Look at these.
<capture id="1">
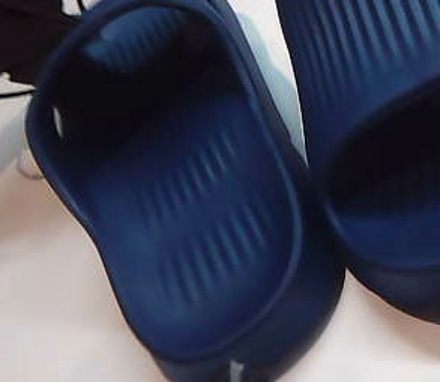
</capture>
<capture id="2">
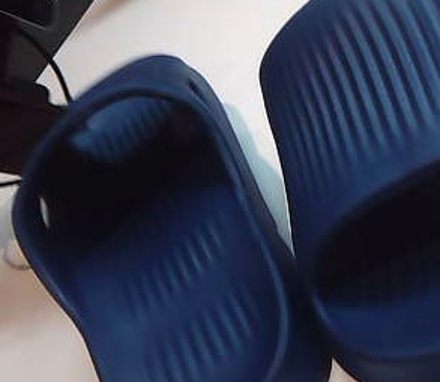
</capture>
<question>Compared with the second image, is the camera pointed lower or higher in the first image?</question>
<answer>lower</answer>
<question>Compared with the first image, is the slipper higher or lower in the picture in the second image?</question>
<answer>lower</answer>
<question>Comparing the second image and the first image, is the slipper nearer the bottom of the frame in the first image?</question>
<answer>no</answer>
